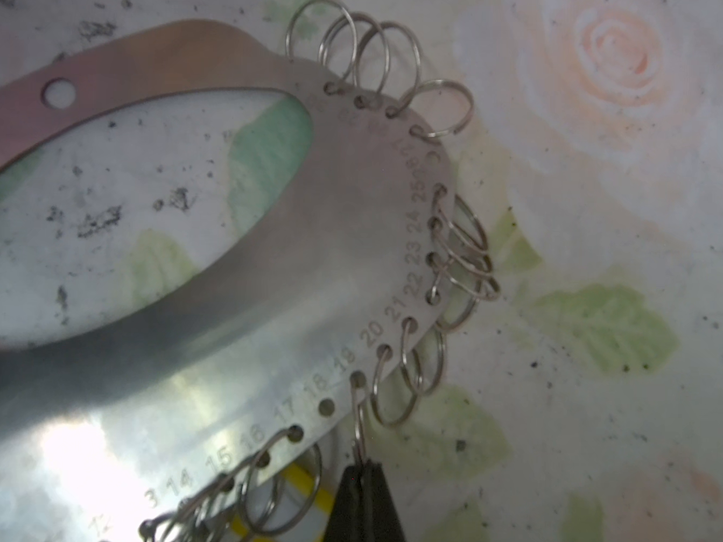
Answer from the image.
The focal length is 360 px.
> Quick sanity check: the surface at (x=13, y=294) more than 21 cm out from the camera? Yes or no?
no
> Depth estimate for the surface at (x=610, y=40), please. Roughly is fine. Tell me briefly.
Roughly 13 cm.
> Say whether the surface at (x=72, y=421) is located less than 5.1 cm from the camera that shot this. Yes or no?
no
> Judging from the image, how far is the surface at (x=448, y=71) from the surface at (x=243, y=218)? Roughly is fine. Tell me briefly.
Around 8 cm, point to point.
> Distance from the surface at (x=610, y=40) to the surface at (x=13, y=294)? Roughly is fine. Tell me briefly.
Looks like 20 cm.
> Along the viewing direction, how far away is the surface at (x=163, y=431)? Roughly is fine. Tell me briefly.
Approximately 9 cm.
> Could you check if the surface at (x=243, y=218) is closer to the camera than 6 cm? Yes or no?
no
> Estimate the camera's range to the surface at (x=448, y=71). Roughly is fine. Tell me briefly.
About 12 cm from the camera.
